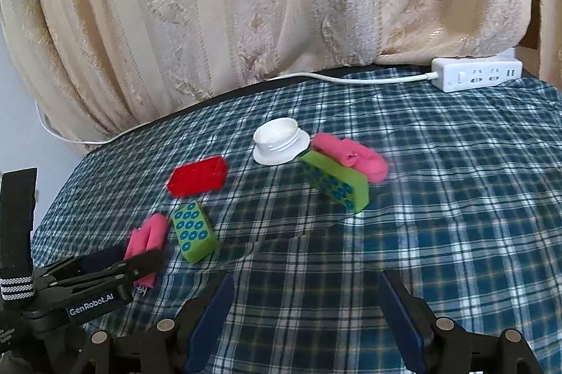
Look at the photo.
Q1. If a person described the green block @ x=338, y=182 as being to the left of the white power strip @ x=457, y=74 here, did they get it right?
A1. Yes

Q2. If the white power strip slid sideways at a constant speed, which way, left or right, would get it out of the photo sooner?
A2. Right

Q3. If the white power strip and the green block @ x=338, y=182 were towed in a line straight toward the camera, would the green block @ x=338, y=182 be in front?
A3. Yes

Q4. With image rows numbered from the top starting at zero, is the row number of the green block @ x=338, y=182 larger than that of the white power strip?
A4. Yes

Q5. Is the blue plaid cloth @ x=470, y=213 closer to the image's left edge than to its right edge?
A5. No

